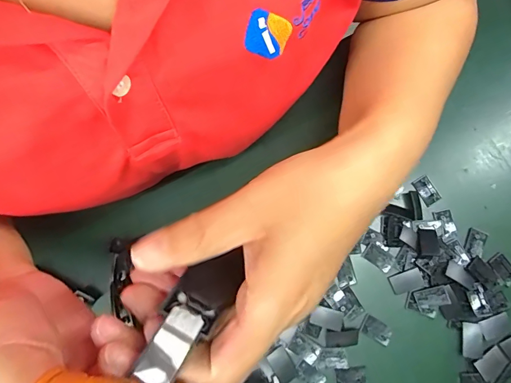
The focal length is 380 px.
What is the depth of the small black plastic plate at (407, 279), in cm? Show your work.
Endpoints: (391, 287), (423, 276)
Actual size ≈ 2.9 cm
Size in pixels = √((423 - 391)² + (287 - 276)²) = 34 px
Depth = focal length · actual size / size in pixels = 380 · 2.9 / 34 = 32.4 cm
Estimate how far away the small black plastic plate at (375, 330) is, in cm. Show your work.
Endpoints: (362, 322), (391, 338)
Actual size ≈ 2.6 cm
Size in pixels = √((391 - 362)² + (338 - 322)²) = 33 px
Depth = focal length · actual size / size in pixels = 380 · 2.6 / 33 = 29.9 cm
